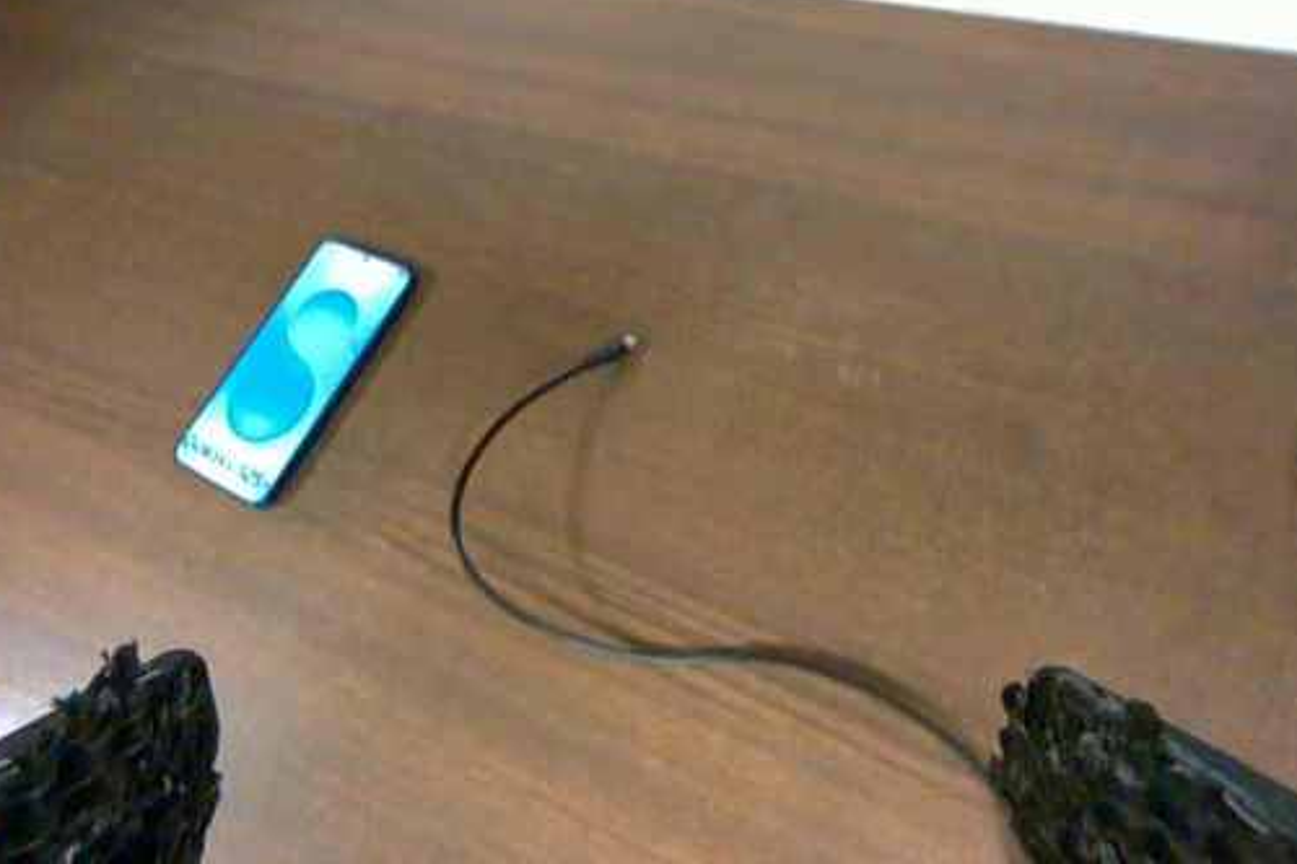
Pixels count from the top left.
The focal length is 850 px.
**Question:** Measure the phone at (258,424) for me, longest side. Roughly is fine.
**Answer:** 158 millimetres, roughly.

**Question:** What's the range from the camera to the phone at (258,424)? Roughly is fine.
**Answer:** It's about 469 millimetres away.

